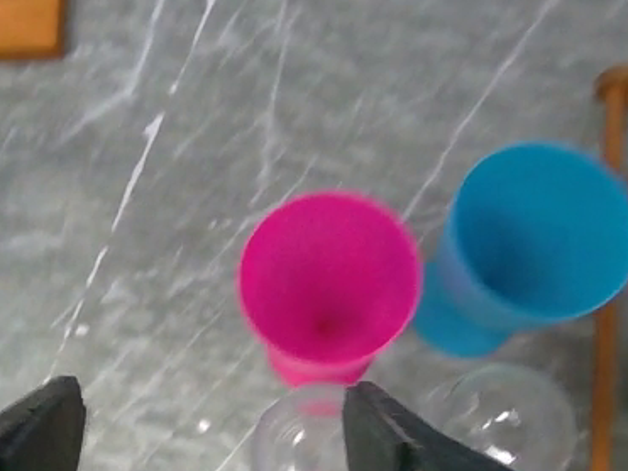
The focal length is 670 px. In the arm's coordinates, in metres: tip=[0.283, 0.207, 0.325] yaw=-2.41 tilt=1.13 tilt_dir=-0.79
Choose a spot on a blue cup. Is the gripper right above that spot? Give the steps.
Blue cup: at (544, 231)
Spot straight below the gripper: (284, 448)
Error right in the image: about 0.146 m
Error up in the image: about 0.108 m
Image right, in the arm's axes = (cos(yaw), sin(yaw)) = (cos(-2.41), sin(-2.41)) = (-0.744, -0.668)
Image up, in the arm's axes = (-sin(yaw), cos(yaw)) = (0.668, -0.744)
Move = error right * image right + error up * image up = 0.146 * (-0.744, -0.668) + 0.108 * (0.668, -0.744) = (-0.036, -0.178) m
Goal = tip + move = (0.283, 0.207) + (-0.036, -0.178) = (0.247, 0.029) m
Distance to move = sqrt((-0.036)^2 + (-0.178)^2) = 0.182 m
Lined up (within 0.02 m)? 0.182 >= 0.02, so no
